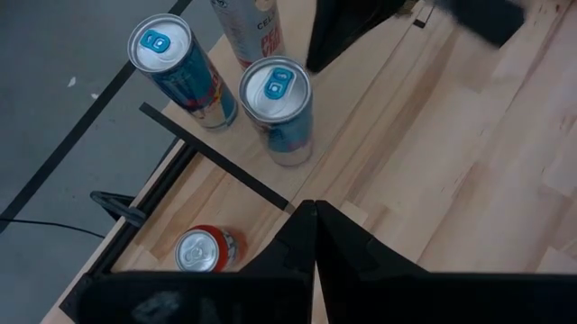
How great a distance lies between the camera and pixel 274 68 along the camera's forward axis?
0.210 meters

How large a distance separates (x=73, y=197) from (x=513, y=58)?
1734 millimetres

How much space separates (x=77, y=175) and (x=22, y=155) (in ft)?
1.125

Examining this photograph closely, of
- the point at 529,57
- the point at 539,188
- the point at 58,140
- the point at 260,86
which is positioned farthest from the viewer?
the point at 58,140

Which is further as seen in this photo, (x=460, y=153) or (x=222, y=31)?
(x=222, y=31)

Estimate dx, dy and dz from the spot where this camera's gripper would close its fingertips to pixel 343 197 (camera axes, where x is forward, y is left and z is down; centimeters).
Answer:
(34.8, -7.2, 3.2)

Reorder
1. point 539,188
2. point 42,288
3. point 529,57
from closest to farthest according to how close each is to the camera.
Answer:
1. point 539,188
2. point 529,57
3. point 42,288

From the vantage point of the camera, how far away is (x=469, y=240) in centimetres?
42.5

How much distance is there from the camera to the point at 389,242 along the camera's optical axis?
0.436m

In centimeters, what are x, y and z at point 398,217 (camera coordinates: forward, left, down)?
(44.3, -16.5, 8.0)

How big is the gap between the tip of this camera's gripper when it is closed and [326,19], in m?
0.152

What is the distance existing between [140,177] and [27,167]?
2.046ft

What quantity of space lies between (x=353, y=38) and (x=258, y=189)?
161 mm

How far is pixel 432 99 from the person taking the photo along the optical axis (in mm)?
480

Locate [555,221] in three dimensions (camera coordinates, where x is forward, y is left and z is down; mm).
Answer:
(420, -386, 83)

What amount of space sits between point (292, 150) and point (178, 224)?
11.97 inches

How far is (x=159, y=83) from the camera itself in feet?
0.767

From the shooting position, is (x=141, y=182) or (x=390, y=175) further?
(x=141, y=182)

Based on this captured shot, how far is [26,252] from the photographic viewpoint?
136.3cm

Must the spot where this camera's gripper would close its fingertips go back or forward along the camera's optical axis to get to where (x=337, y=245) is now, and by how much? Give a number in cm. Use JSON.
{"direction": "back", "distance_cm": 3.9}

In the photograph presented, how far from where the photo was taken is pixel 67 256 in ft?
4.384

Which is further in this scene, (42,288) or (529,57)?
(42,288)

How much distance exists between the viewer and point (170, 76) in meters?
0.226

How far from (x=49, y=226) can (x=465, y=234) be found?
1718mm

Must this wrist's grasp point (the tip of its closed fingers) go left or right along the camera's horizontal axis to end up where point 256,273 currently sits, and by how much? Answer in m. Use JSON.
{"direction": "left", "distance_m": 0.017}

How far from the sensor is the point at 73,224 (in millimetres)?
1372

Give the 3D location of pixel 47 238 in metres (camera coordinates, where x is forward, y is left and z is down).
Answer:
(1.368, 1.153, 0.353)
